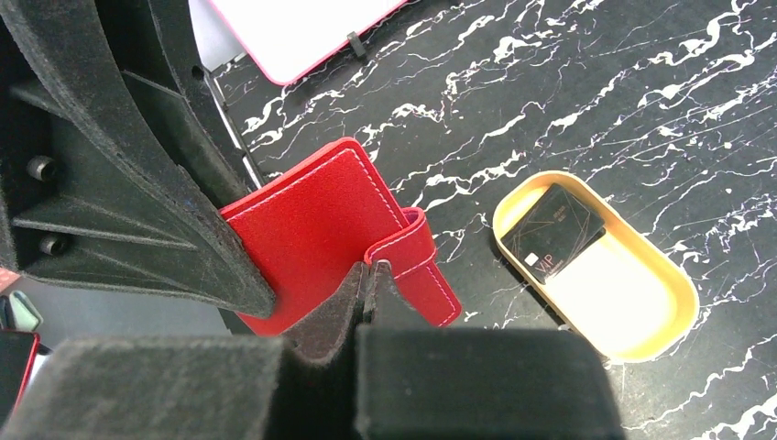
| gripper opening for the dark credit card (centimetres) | 8.4 |
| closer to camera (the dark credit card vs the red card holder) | red card holder |
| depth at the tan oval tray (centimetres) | 38.3 |
